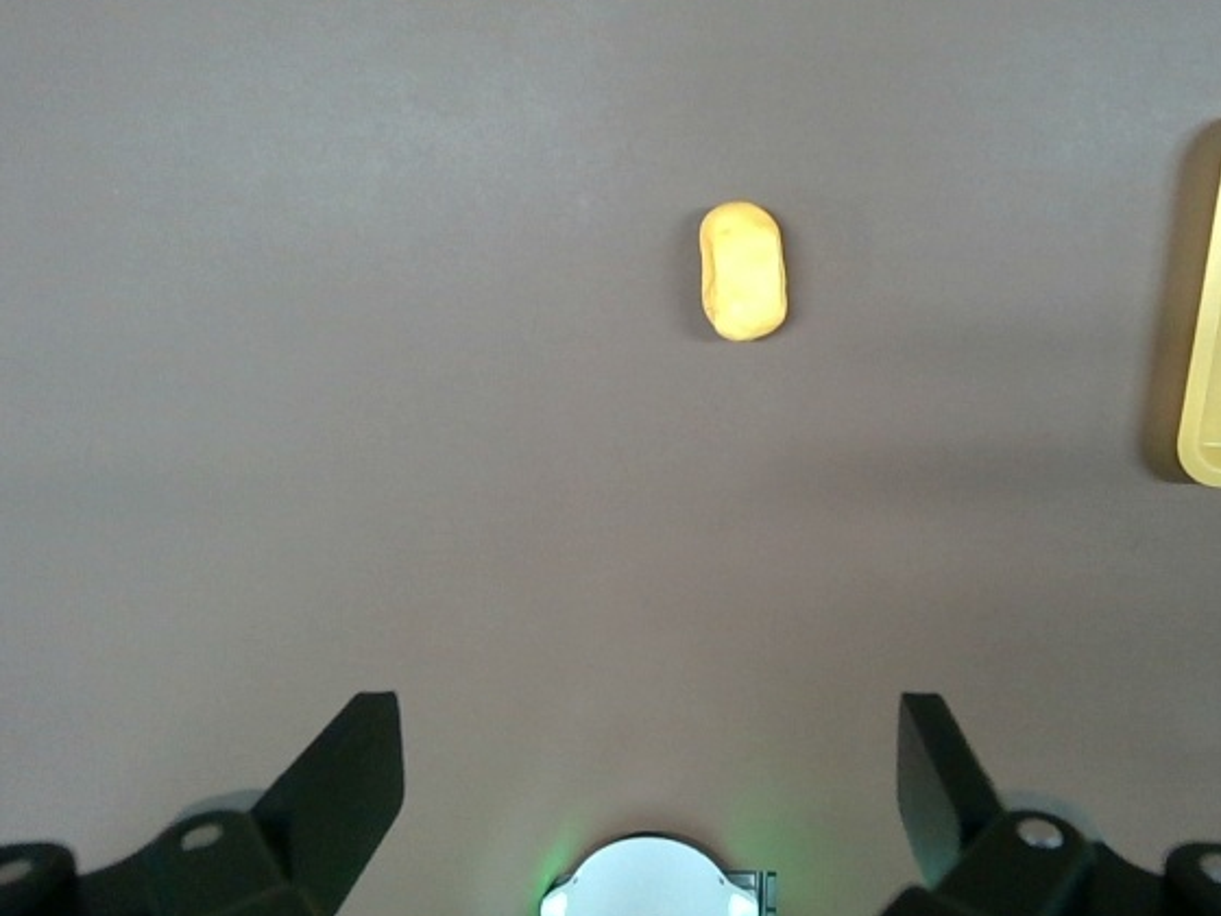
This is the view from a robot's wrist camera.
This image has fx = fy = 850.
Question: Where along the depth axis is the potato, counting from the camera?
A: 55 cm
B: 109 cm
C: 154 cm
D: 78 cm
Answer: A

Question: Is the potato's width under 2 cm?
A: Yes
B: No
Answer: B

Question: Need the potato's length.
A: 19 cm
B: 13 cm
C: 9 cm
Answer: C

